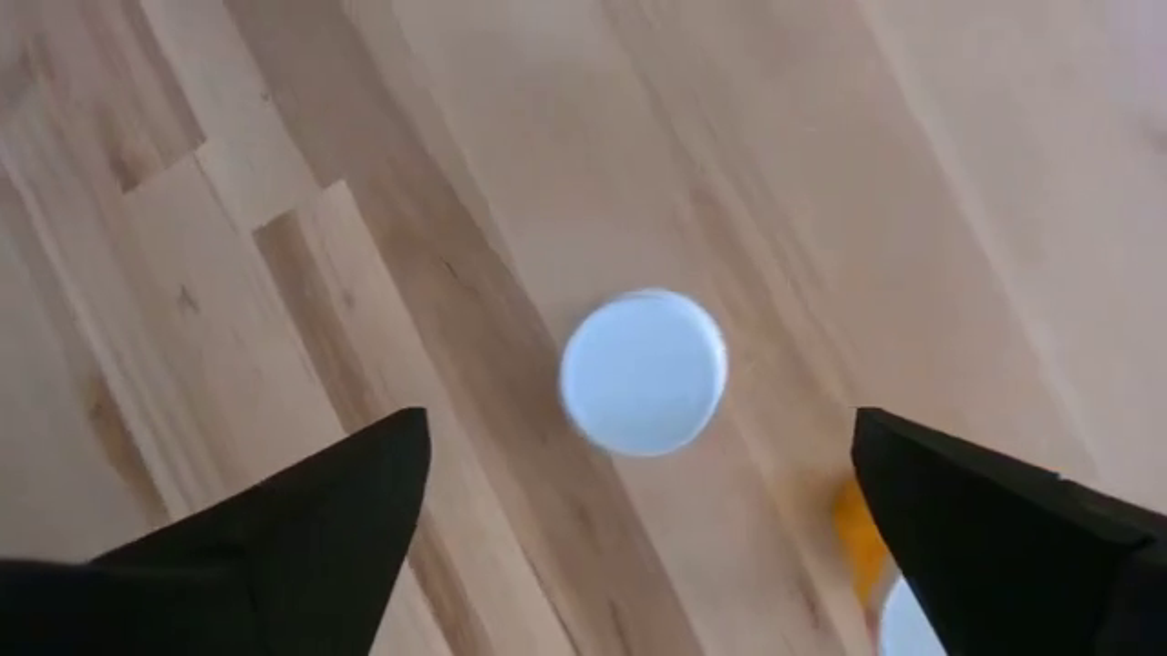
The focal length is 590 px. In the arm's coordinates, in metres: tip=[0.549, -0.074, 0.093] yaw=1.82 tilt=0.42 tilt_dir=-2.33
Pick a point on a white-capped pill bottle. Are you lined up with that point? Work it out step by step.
White-capped pill bottle: at (642, 370)
Where the gripper would land: (662, 413)
Error right in the picture ≈ -0.004 m
Error up in the picture ≈ 0.009 m
Picture right, in the arm's axes = (cos(yaw), sin(yaw)) = (cos(1.82), sin(1.82)) = (-0.247, 0.969)
Picture up, in the arm's axes = (-sin(yaw), cos(yaw)) = (-0.969, -0.247)
Move = error right × picture right + error up × picture up = -0.004 × (-0.247, 0.969) + 0.009 × (-0.969, -0.247) = (-0.008, -0.006) m
New position = tip + move = (0.549, -0.074) + (-0.008, -0.006) = (0.541, -0.080) m
Length of the move = √((-0.008)² + (-0.006)²) = 0.010 m
Lined up (within 0.02 m)? 0.010 < 0.02, so yes
